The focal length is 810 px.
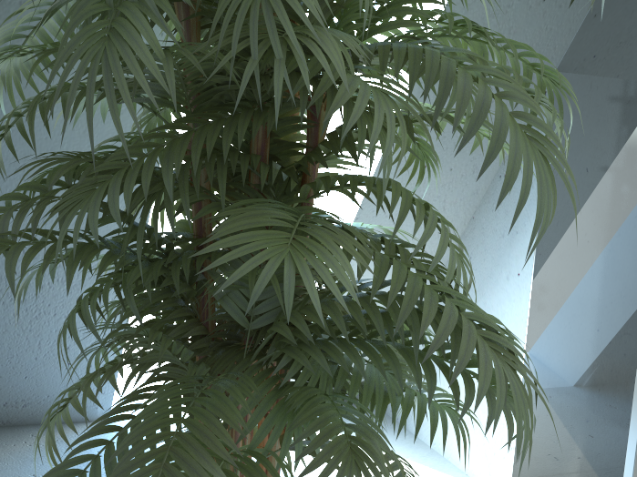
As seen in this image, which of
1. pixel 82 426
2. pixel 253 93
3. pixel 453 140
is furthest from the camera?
pixel 82 426

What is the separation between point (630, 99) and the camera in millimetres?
2110

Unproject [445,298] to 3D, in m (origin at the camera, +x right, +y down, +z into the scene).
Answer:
(0.15, 0.07, 0.95)

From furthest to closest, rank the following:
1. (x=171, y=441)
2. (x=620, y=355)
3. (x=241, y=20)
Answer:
(x=620, y=355)
(x=171, y=441)
(x=241, y=20)

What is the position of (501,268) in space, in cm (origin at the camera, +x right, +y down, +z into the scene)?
(59, 10, 262)

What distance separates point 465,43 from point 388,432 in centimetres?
215

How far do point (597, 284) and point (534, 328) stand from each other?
0.31m

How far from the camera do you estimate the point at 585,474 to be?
2.25 m

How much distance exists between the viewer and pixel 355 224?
4.59 ft

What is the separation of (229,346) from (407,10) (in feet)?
1.83

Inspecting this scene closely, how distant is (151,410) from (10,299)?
171 cm

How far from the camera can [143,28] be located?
812mm

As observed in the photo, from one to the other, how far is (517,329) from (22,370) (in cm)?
165

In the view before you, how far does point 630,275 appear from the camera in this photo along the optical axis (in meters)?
2.10

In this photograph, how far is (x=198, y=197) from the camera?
1.00 meters

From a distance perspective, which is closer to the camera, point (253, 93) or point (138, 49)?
point (138, 49)

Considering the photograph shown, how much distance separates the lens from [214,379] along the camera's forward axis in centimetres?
104

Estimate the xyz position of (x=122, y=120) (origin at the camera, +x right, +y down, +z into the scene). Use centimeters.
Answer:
(-51, -31, 212)

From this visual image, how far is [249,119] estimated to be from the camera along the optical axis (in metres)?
1.05

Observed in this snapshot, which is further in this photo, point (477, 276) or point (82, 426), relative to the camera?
point (82, 426)

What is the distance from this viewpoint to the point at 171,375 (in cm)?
117

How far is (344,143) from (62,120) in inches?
48.4

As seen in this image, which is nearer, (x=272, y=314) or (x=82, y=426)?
(x=272, y=314)
